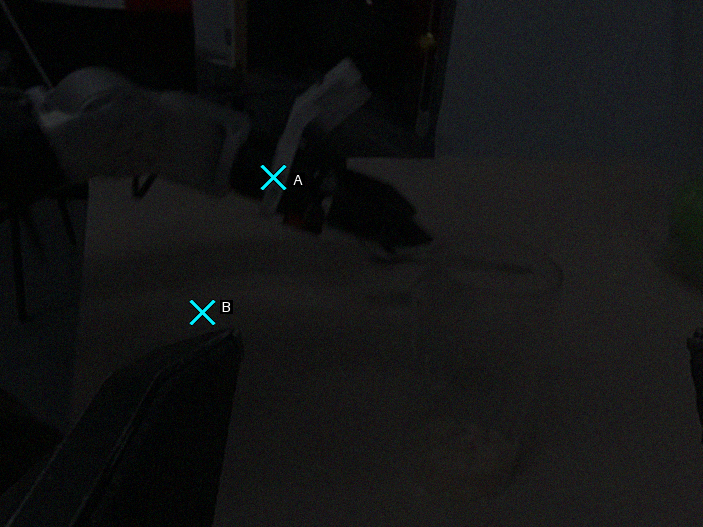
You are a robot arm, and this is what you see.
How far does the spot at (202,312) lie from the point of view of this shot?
45.1 cm.

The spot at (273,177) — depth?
44.1 cm.

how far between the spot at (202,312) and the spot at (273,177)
10.6 cm.

